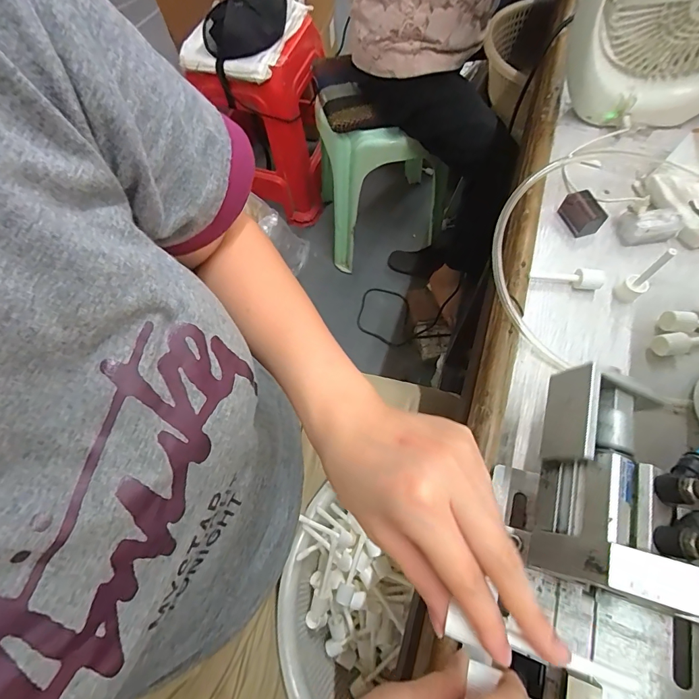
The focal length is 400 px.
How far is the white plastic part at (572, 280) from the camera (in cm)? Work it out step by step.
Edge pixels: (529, 276), (605, 281)
Actual size ≈ 7.0 cm
Size in pixels = sqrt((605 - 529)^2 + (281 - 276)^2) = 76 px
Depth = focal length * actual size / size in pixels = 400 * 7.0 / 76 = 36.8 cm
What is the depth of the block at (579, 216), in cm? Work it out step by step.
Edge pixels: (567, 194), (595, 232)
Actual size ≈ 4.7 cm
Size in pixels = sqrt((595 - 567)^2 + (232 - 194)^2) = 47 px
Depth = focal length * actual size / size in pixels = 400 * 4.7 / 47 = 40.0 cm
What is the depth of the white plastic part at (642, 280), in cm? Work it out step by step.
Edge pixels: (613, 298), (677, 252)
Actual size ≈ 6.7 cm
Size in pixels = sqrt((677 - 613)^2 + (298 - 252)^2) = 79 px
Depth = focal length * actual size / size in pixels = 400 * 6.7 / 79 = 33.9 cm
